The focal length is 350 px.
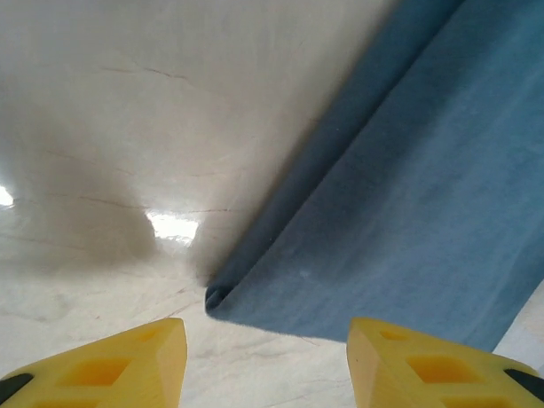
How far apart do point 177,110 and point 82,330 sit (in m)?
0.074

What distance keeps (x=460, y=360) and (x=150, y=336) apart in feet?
0.215

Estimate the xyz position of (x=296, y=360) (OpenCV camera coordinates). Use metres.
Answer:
(0.012, 0.079, 0.175)

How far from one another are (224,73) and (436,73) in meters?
0.060

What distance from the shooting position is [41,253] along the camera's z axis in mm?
84

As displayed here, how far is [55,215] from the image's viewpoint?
8.1cm

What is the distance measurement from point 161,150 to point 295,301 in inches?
2.71

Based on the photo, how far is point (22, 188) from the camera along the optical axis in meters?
0.074

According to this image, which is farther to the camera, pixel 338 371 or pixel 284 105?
pixel 338 371

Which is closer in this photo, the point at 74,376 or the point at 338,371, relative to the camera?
the point at 74,376

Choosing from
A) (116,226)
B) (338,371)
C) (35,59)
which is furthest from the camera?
(338,371)

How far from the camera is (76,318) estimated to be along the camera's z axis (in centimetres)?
10.0

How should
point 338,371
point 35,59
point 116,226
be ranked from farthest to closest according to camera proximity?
point 338,371
point 116,226
point 35,59

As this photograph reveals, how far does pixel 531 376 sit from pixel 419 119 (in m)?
0.067

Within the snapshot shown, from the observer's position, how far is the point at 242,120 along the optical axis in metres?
0.089

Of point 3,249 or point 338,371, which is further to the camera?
point 338,371

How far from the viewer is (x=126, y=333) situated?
0.258 feet

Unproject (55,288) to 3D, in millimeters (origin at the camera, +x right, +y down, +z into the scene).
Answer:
(-58, 23, 91)

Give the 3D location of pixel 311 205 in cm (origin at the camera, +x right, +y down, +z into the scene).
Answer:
(1.2, 0.0, 10.6)

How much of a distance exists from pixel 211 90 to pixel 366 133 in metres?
0.048

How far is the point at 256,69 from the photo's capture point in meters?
0.083

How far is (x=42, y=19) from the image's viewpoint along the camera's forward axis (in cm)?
6.0

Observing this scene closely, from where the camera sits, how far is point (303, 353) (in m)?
0.174
